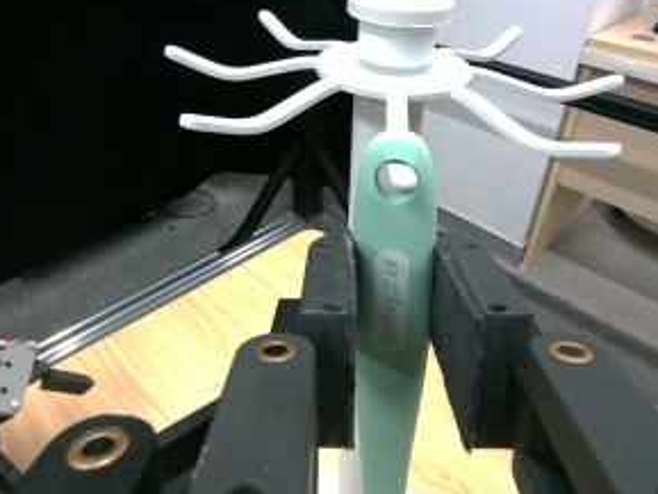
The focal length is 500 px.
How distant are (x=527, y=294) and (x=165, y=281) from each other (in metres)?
1.136

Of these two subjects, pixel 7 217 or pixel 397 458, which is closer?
pixel 397 458

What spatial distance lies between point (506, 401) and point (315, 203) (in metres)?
1.741

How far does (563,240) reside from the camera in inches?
68.84

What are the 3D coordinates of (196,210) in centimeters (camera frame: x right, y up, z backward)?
(-49.9, 13.9, -190.0)

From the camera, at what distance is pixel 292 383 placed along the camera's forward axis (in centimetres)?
6.4

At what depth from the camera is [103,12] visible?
125.0cm

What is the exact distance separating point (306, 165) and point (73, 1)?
79.8 centimetres

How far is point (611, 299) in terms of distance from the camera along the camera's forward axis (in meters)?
1.509

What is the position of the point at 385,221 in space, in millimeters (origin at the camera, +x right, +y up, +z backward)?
(11, 5, -97)

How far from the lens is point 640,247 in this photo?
67.70 inches

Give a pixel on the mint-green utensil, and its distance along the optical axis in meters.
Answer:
[392,310], 0.109 meters

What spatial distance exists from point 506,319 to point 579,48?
1.380 m

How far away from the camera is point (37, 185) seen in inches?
53.06

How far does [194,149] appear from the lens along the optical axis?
1686mm

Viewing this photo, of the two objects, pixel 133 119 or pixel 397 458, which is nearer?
pixel 397 458

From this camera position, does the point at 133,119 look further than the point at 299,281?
Yes

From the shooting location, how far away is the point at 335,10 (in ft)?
4.729
